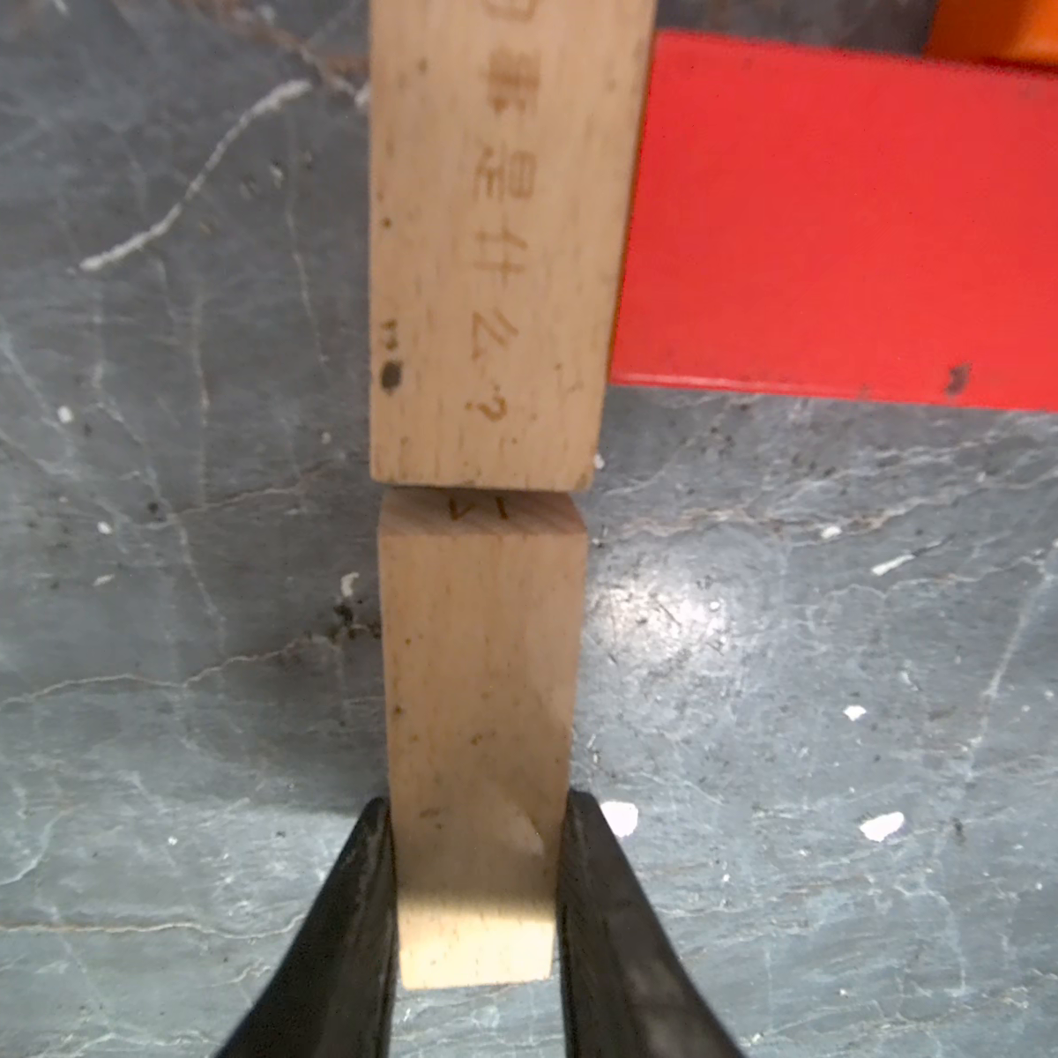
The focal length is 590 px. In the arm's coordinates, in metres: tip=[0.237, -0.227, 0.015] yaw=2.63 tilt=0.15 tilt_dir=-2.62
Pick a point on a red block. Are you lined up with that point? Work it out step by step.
Red block: at (908, 229)
Spot straight below the gripper: (481, 840)
Offset right in the picture ≈ 0.041 m
Offset up in the picture ≈ 0.084 m
Picture right, in the arm's axes = (cos(yaw), sin(yaw)) = (cos(2.63), sin(2.63)) = (-0.872, 0.490)
Picture up, in the arm's axes = (-sin(yaw), cos(yaw)) = (-0.490, -0.872)
Move = offset right × picture right + offset up × picture up = 0.041 × (-0.872, 0.490) + 0.084 × (-0.490, -0.872) = (-0.077, -0.053) m
Goal = tip + move = (0.237, -0.227) + (-0.077, -0.053) = (0.160, -0.280) m
Length of the move = √((-0.077)² + (-0.053)²) = 0.093 m
Lined up (within 0.02 m)? 0.093 ≥ 0.02, so no
